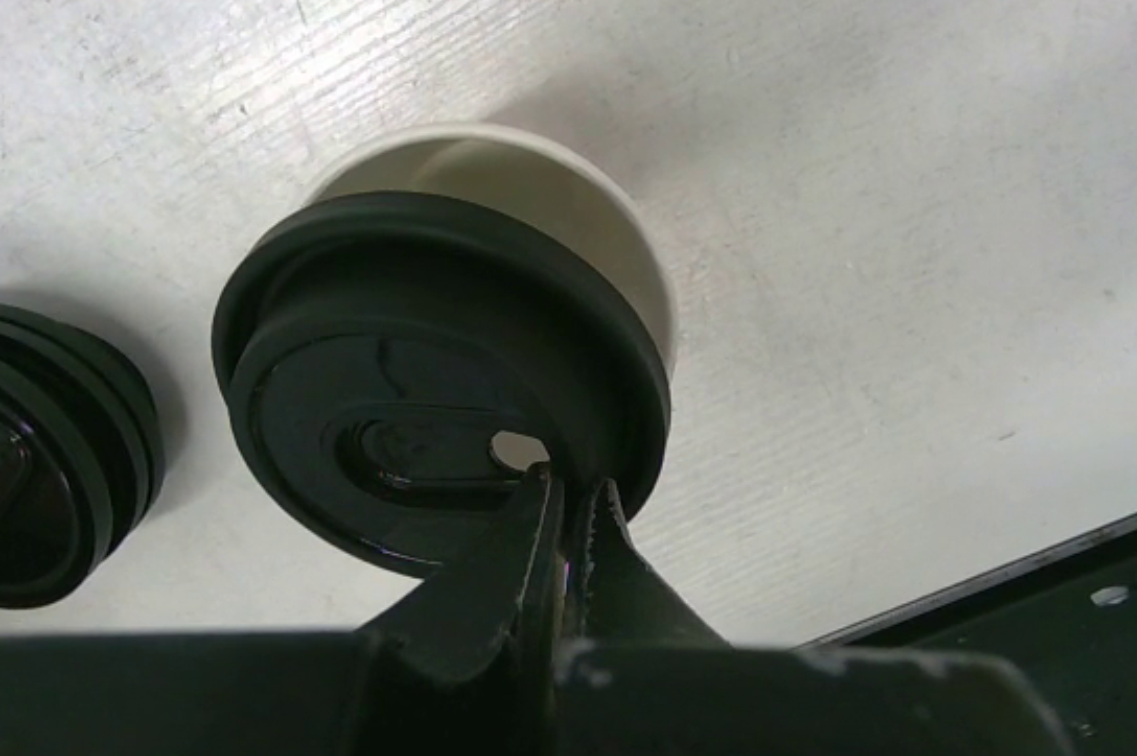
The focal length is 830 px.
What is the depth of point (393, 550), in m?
0.171
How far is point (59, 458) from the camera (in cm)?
22.4
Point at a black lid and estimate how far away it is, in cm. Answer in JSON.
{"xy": [49, 447], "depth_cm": 22.2}
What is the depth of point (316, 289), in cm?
13.2
